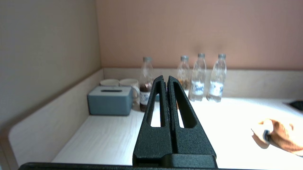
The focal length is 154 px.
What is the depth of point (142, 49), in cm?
74.6
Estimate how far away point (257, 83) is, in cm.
77.4
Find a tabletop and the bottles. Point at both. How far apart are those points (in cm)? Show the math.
Tabletop: at (111, 139), depth ≈ 48.9 cm
Bottles: at (201, 77), depth ≈ 72.1 cm
Gap in the image plane ≈ 41.9 cm
Depth gap = 72.1 - 48.9 = 23.2 cm
Straight-line distance = √(gap in the image plane² + depth gap²) = √(41.9² + 23.2²) = 47.9 cm
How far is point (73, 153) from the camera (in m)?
0.43
